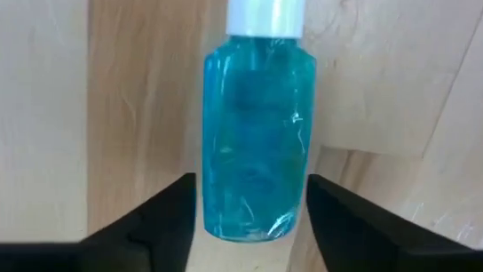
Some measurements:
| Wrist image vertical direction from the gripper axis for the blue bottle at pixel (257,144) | up |
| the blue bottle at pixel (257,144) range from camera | 9cm |
